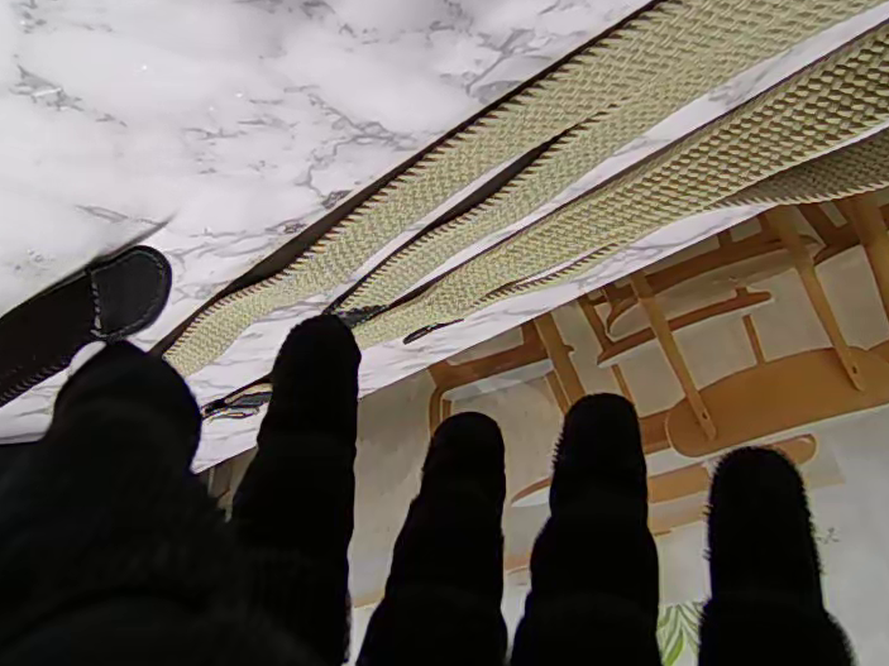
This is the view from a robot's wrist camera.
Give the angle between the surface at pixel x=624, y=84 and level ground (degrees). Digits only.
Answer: 4
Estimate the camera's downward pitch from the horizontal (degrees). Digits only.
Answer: 15
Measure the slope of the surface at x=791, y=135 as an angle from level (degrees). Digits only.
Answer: 35
